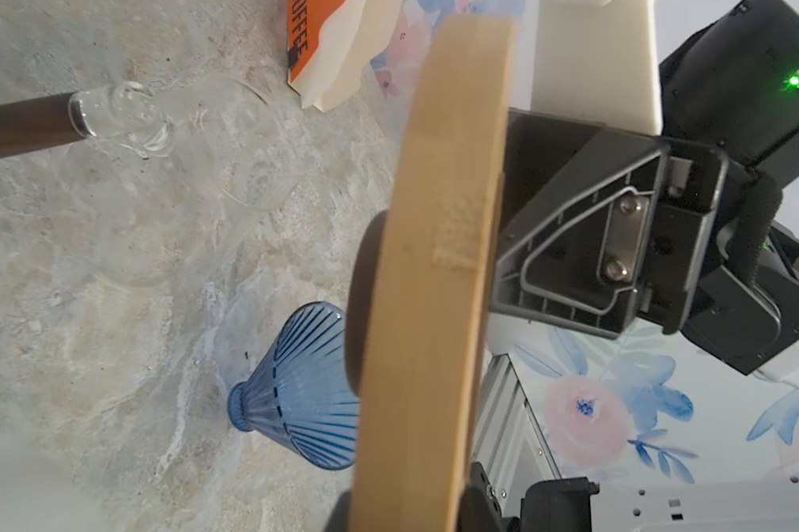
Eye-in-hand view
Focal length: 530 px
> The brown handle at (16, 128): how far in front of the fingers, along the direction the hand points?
165 mm or so.
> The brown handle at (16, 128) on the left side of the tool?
yep
